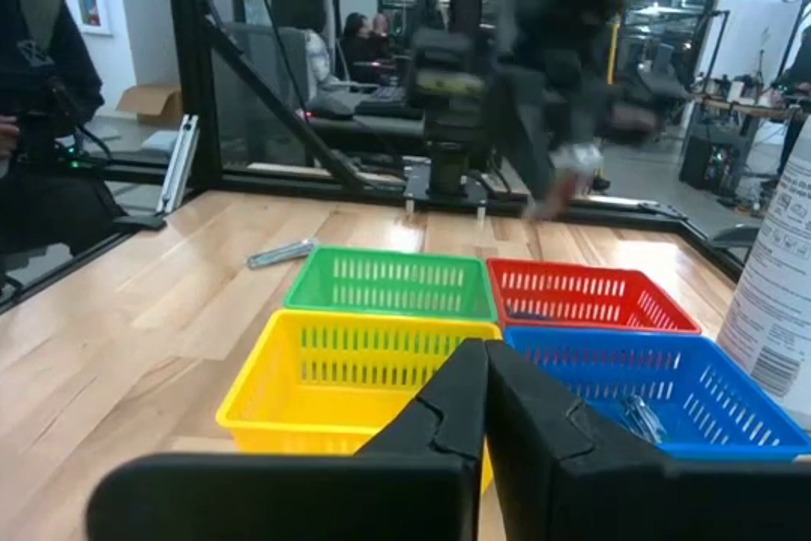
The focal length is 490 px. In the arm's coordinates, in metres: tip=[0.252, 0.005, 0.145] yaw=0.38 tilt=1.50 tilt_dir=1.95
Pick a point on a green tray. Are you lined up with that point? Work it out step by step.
Green tray: pixel (353, 280)
Going straight down, the gripper lands: below the image
Error right in the image ≈ -0.082 m
Error up in the image ≈ 0.306 m
Image right, in the arm's axes = (cos(yaw), sin(yaw)) = (cos(0.38), sin(0.38)) = (0.929, 0.371)
Image up, in the arm's axes = (-sin(yaw), cos(yaw)) = (-0.371, 0.929)
Move = error right × image right + error up × image up = -0.082 × (0.929, 0.371) + 0.306 × (-0.371, 0.929) = (-0.190, 0.254) m
Goal = tip + move = (0.252, 0.005) + (-0.190, 0.254) = (0.062, 0.259) m
Length of the move = √((-0.190)² + 0.254²) = 0.317 m
Lined up (within 0.02 m)? 0.317 ≥ 0.02, so no
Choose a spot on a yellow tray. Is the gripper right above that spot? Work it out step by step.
Yellow tray: pixel (340, 365)
Going straight down, the gripper lands: below the image
Error right in the image ≈ -0.071 m
Error up in the image ≈ 0.191 m
Image right, in the arm's axes = (cos(yaw), sin(yaw)) = (cos(0.38), sin(0.38)) = (0.929, 0.371)
Image up, in the arm's axes = (-sin(yaw), cos(yaw)) = (-0.371, 0.929)
Move = error right × image right + error up × image up = -0.071 × (0.929, 0.371) + 0.191 × (-0.371, 0.929) = (-0.137, 0.151) m
Goal = tip + move = (0.252, 0.005) + (-0.137, 0.151) = (0.115, 0.156) m
Length of the move = √((-0.137)² + 0.151²) = 0.204 m
Lined up (within 0.02 m)? 0.204 ≥ 0.02, so no
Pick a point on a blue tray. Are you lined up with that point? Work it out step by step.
Blue tray: pixel (727, 423)
Going straight down, the gripper lands: below the image
Error right in the image ≈ 0.181 m
Error up in the image ≈ 0.148 m
Image right, in the arm's axes = (cos(yaw), sin(yaw)) = (cos(0.38), sin(0.38)) = (0.929, 0.371)
Image up, in the arm's axes = (-sin(yaw), cos(yaw)) = (-0.371, 0.929)
Move = error right × image right + error up × image up = 0.181 × (0.929, 0.371) + 0.148 × (-0.371, 0.929) = (0.113, 0.205) m
Goal = tip + move = (0.252, 0.005) + (0.113, 0.205) = (0.365, 0.210) m
Length of the move = √(0.113² + 0.205²) = 0.234 m
Lined up (within 0.02 m)? 0.234 ≥ 0.02, so no
